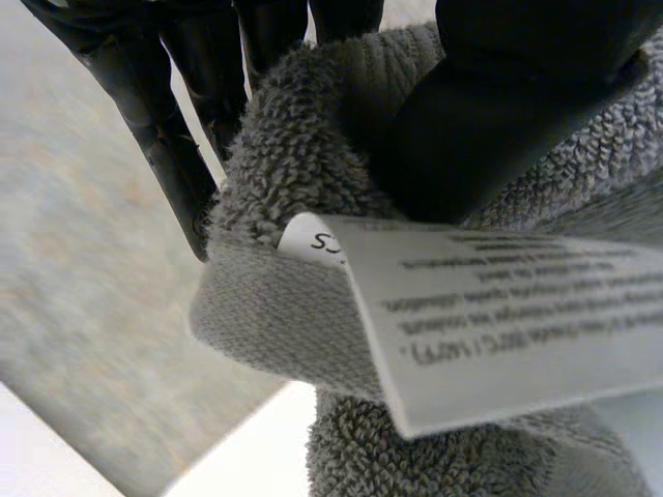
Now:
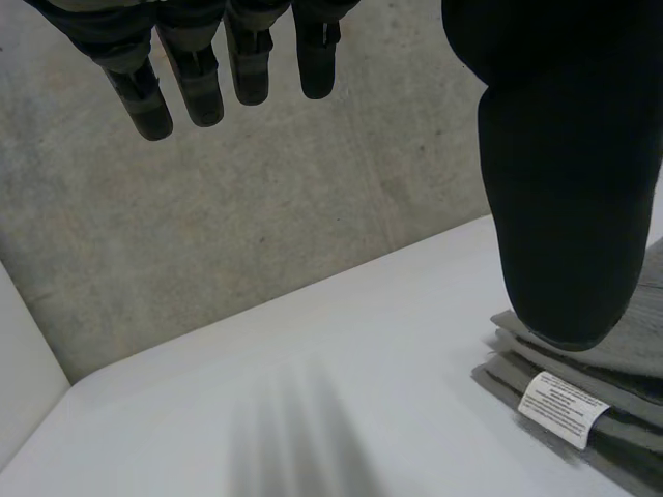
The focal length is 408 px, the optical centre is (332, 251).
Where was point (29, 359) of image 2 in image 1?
out of view
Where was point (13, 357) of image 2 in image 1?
out of view
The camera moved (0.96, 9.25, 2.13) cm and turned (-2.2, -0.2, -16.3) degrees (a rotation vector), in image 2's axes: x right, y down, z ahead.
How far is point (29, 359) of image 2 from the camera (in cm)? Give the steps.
Same point in image 1: out of view, so can't triangulate
Estimated depth ≈ 58.1 cm
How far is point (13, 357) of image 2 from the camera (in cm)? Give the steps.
Same point in image 1: out of view, so can't triangulate
Estimated depth ≈ 55.5 cm
